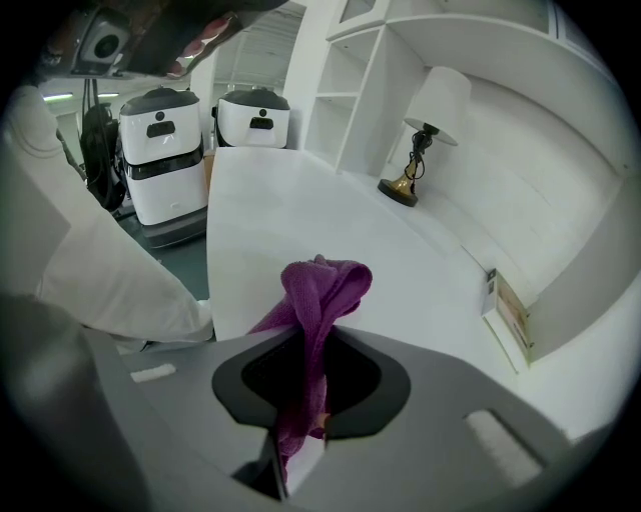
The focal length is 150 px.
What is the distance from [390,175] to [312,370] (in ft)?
2.09

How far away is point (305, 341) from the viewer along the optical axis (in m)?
0.09

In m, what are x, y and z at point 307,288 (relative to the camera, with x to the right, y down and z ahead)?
(-0.007, 0.025, 0.099)

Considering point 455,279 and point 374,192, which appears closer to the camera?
point 455,279

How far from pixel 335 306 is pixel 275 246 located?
117mm

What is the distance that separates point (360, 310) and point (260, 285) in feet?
0.35

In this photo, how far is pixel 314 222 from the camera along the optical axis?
0.24 m

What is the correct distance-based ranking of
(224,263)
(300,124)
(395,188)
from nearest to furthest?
(224,263)
(395,188)
(300,124)

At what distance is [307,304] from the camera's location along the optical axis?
0.10 meters

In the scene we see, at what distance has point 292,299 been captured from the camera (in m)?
0.10

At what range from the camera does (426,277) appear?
0.692 feet

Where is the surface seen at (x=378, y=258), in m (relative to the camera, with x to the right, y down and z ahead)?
(0.088, 0.011, 0.215)

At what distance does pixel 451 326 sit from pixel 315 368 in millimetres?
196

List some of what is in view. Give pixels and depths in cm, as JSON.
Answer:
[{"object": "bunched purple cloth", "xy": [323, 289], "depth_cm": 10.2}]

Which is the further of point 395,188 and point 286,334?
point 395,188

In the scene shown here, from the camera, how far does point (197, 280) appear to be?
0.83 m

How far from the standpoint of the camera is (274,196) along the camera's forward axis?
272mm

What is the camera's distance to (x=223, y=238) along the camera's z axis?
175 mm
